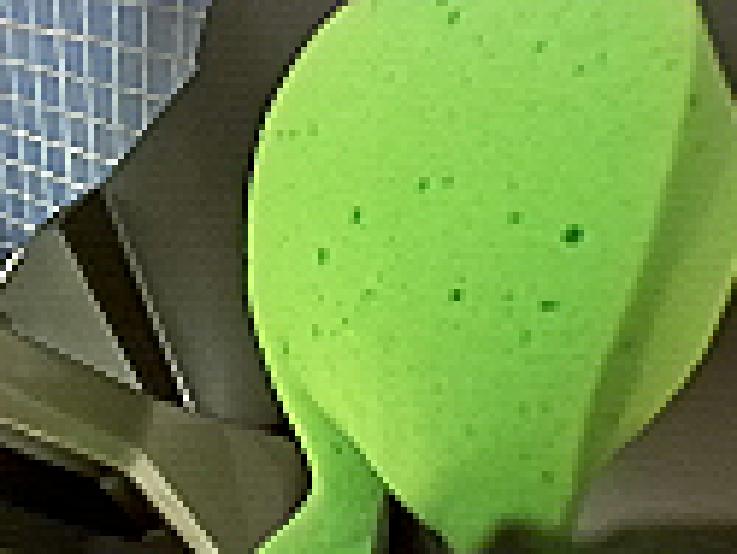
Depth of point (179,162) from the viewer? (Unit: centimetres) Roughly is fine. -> 36 centimetres
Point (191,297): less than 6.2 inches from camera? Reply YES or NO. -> NO
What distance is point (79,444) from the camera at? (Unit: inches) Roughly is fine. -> 8 inches
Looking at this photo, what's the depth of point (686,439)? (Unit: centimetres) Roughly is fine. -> 21 centimetres
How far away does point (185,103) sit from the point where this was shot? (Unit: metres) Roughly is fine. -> 0.36 metres
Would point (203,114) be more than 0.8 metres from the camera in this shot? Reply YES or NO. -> NO
